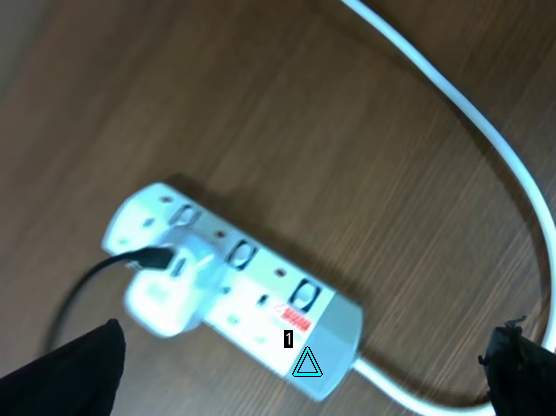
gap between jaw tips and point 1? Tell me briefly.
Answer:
It measures 16.6 centimetres.
